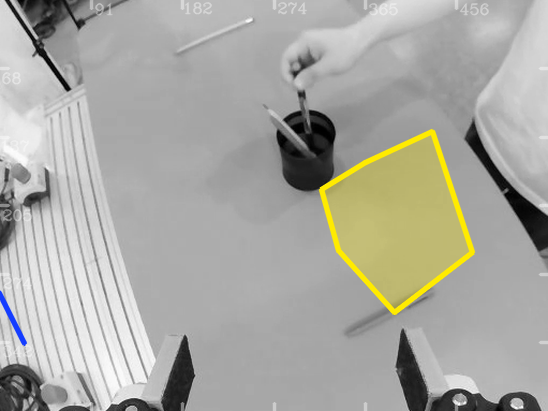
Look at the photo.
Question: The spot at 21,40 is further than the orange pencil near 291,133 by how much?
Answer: ~92.1 centimeters

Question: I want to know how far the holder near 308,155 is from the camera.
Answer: ~55.6 centimeters

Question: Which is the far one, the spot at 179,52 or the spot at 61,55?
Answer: The spot at 61,55

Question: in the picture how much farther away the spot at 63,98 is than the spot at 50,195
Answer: ~13.0 centimeters

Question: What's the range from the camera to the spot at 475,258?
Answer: ~52.9 centimeters

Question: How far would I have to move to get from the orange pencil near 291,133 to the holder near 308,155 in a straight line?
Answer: ~4.5 centimeters

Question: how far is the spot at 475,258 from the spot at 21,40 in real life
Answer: ~195.6 centimeters

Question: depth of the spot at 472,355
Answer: ~47.2 centimeters

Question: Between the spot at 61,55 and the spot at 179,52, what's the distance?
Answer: ~210.4 centimeters

